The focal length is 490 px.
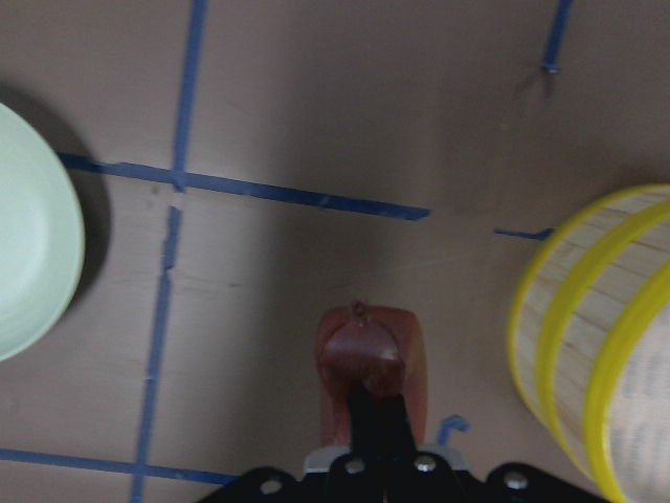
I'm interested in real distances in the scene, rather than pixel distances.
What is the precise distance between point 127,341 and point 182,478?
12.5 cm

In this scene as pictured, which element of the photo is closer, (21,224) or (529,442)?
(21,224)

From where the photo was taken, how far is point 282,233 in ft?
1.174

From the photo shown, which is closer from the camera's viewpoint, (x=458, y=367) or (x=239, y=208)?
(x=239, y=208)

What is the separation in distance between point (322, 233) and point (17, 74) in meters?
0.233

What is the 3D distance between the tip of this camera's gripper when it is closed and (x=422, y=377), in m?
0.026

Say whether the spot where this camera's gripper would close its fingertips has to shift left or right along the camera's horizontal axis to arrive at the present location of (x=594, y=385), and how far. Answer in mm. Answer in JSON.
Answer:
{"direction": "right", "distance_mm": 128}

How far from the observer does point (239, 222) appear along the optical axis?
1.164 ft

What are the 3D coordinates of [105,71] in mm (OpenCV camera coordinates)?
(-157, -123, 328)

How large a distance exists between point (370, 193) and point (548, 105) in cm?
14.1

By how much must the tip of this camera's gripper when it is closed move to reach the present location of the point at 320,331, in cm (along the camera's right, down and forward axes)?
(-1.8, -3.1, 0.6)

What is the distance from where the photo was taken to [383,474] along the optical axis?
11.3cm

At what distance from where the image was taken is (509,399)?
397 mm

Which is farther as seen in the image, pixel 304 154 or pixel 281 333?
pixel 281 333

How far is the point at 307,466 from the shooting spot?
12.1 cm

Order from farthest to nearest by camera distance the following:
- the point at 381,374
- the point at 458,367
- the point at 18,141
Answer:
the point at 458,367 → the point at 18,141 → the point at 381,374

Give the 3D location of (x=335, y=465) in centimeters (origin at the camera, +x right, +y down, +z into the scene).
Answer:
(-0.1, 5.0, 11.5)

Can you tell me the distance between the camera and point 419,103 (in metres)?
0.342

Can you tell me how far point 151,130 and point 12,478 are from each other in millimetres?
304

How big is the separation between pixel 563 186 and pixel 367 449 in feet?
0.990

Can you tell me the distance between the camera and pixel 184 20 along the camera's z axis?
0.323 metres

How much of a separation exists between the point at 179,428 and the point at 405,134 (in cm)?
28.7

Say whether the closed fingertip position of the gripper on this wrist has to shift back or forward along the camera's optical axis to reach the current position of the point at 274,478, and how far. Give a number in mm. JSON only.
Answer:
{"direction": "back", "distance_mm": 53}

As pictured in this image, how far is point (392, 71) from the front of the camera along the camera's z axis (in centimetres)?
33.7

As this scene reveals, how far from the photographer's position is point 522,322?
1.169 ft

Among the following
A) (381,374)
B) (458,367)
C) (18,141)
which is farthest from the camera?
(458,367)

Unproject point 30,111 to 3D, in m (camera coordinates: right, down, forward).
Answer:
(-0.210, -0.097, 0.331)
